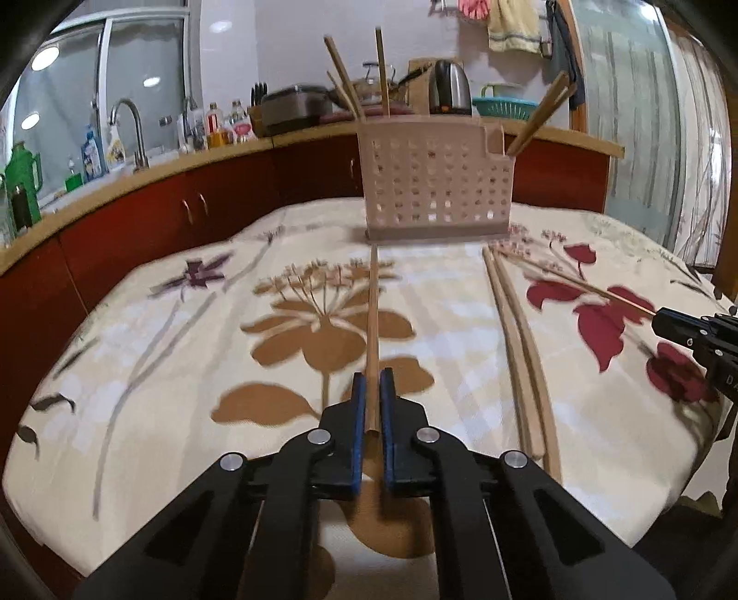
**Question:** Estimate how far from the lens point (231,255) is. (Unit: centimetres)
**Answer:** It's 34.8 centimetres away.

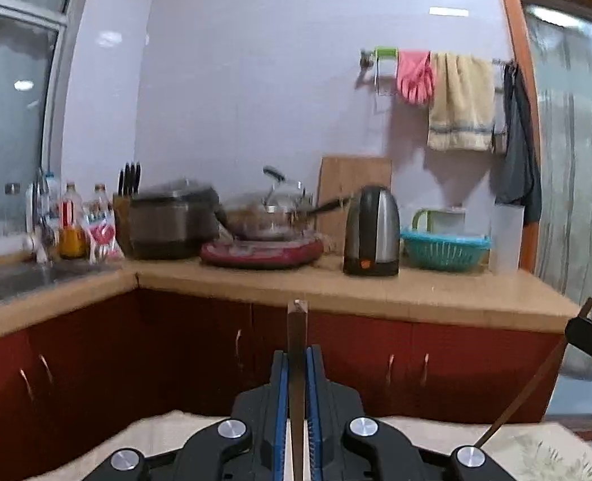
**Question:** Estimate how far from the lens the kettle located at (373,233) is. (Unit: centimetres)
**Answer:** It's 82.3 centimetres away.

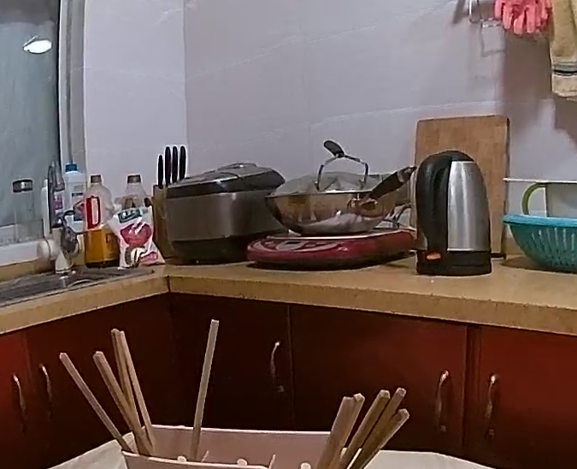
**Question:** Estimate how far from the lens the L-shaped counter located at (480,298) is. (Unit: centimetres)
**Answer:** It's 74.5 centimetres away.

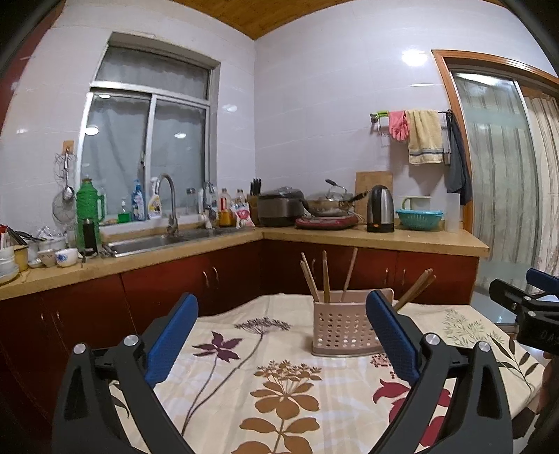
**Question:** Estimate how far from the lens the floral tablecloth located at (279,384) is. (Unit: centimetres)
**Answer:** It's 35.4 centimetres away.

